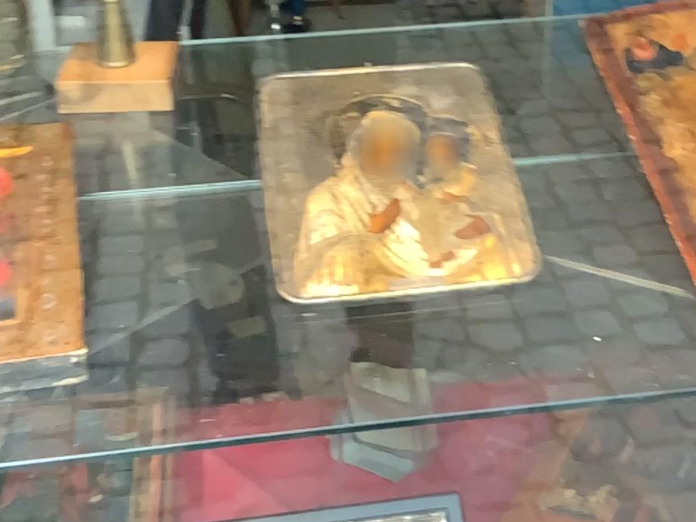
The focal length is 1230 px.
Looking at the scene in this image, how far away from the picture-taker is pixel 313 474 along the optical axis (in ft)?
2.96

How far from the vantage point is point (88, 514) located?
0.97 meters

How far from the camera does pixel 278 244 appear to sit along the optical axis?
820 millimetres

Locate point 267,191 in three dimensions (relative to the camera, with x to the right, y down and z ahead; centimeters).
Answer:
(-5, -4, 78)

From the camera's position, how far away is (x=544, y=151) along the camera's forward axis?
781mm

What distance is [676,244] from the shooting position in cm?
85

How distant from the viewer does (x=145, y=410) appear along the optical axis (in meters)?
0.89

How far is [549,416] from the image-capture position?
921mm

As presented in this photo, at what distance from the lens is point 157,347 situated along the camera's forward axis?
2.97 ft

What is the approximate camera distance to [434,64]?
2.41 feet
